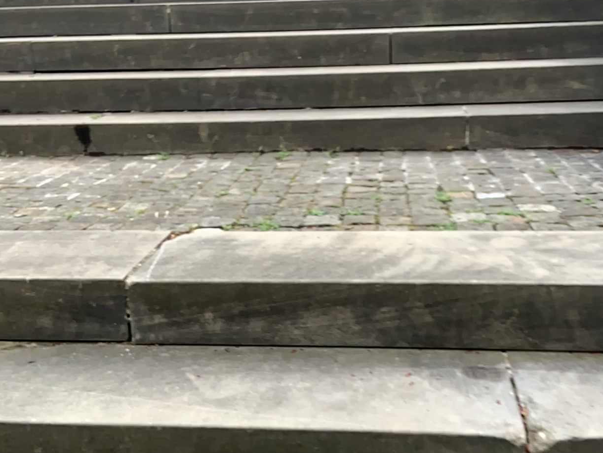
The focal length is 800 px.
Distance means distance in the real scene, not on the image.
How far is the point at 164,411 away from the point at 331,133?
1889 millimetres

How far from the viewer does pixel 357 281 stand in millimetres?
1605

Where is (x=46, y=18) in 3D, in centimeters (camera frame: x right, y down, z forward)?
(-132, -107, 411)

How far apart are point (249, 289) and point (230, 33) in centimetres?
250

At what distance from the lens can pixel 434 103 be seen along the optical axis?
3.17m

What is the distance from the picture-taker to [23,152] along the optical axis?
10.2 ft

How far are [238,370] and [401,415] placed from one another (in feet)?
1.17

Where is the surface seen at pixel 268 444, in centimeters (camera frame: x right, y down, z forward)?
(-6, 37, 135)

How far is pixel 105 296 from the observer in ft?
5.52

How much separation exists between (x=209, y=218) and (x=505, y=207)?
80 centimetres

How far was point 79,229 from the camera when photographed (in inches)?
81.7

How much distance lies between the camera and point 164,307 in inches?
65.3

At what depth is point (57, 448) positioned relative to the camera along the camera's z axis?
1403mm

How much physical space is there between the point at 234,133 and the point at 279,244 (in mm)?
1410

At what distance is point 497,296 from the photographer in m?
1.56

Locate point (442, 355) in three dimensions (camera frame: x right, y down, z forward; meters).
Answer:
(0.28, 0.26, 1.58)

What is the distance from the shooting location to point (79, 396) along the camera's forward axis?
149cm
